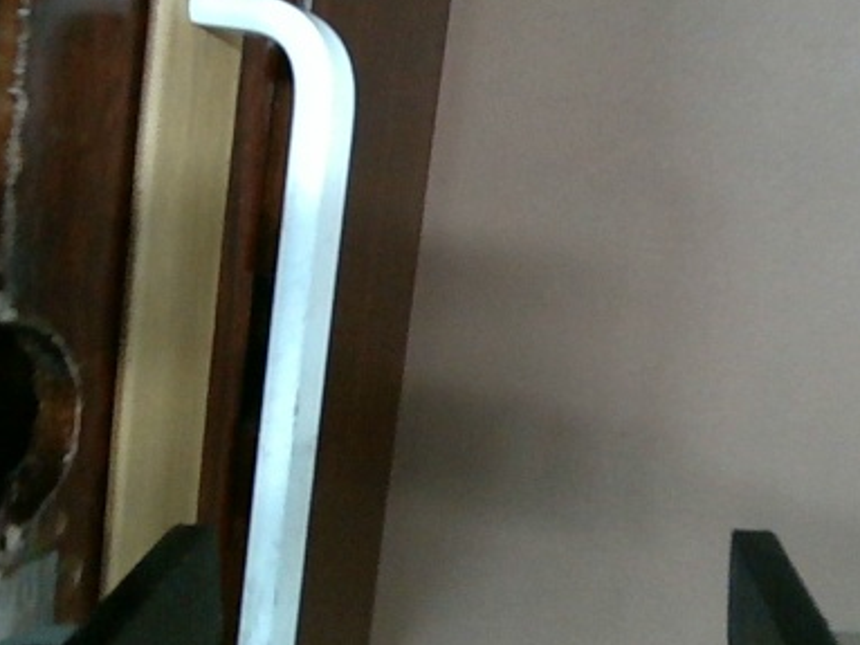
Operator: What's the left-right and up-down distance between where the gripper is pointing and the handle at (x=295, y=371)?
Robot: left by 3.5 cm / up by 3.7 cm
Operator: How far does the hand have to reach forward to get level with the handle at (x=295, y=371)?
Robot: 1.0 cm
